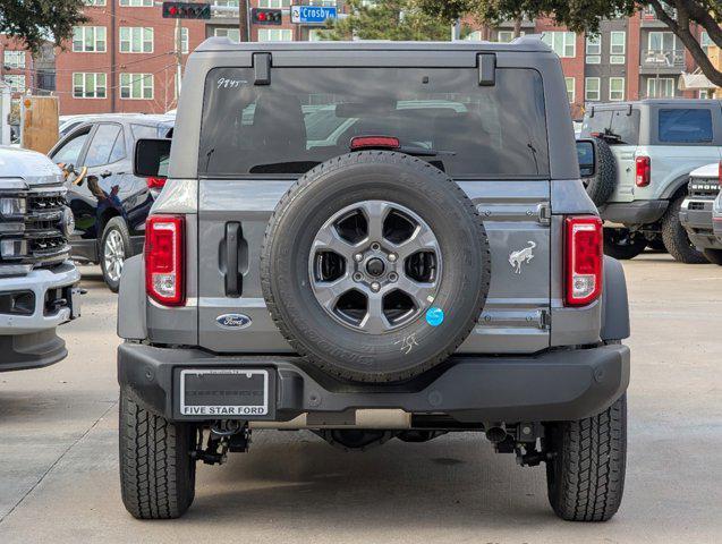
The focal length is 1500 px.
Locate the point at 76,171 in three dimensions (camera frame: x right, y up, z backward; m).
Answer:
(-3.03, 1.07, -15.93)

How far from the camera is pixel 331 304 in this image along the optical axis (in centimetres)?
531

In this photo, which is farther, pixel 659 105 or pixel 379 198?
pixel 659 105

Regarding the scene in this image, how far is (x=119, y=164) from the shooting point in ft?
51.5

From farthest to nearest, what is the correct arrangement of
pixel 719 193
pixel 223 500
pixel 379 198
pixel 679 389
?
1. pixel 719 193
2. pixel 679 389
3. pixel 223 500
4. pixel 379 198

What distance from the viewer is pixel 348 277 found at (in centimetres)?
531

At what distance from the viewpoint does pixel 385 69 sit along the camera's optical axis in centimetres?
593

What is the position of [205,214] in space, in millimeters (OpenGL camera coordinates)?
(-594, 219, -5723)

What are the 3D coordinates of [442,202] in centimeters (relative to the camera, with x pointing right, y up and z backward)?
(29, 25, -531)

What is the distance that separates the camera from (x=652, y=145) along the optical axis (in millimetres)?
20297

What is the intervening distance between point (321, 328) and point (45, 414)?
12.8 ft

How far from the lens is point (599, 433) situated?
5938mm

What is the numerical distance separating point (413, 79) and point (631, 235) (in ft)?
53.9

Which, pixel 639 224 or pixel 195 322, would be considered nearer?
pixel 195 322

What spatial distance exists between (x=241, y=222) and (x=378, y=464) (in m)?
2.12

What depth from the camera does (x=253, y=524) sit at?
610 cm

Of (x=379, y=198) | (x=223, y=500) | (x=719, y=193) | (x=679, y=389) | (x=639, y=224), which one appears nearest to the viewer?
(x=379, y=198)

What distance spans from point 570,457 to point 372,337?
1135 mm

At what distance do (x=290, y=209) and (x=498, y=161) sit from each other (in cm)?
95

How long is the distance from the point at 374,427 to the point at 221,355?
0.65 m

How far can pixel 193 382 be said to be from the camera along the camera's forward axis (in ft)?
18.4

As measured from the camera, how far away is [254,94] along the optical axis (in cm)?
593
